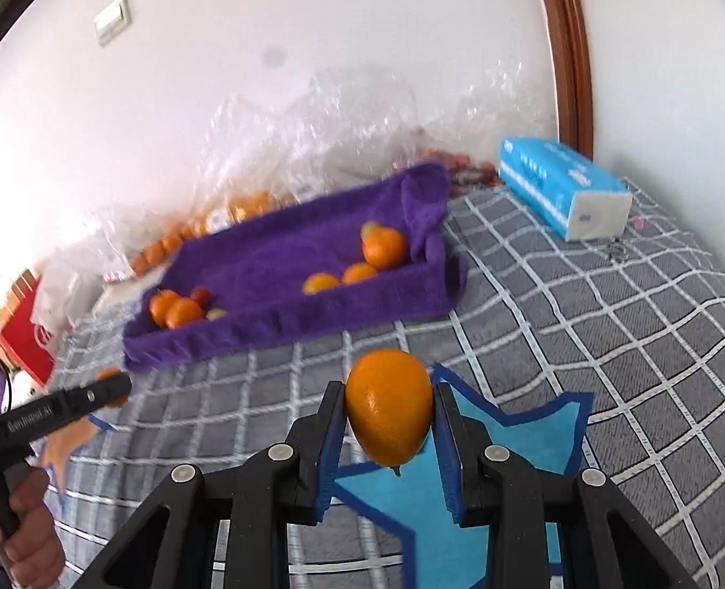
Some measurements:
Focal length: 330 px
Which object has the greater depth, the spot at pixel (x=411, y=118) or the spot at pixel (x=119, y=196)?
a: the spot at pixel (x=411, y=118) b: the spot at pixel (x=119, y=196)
b

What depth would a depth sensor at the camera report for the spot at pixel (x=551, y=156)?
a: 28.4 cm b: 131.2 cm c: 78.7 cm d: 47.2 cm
a

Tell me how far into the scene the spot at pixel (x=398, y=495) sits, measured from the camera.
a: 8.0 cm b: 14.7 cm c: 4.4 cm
b

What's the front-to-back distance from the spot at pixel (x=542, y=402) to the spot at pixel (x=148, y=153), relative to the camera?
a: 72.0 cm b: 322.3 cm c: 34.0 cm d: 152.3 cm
c

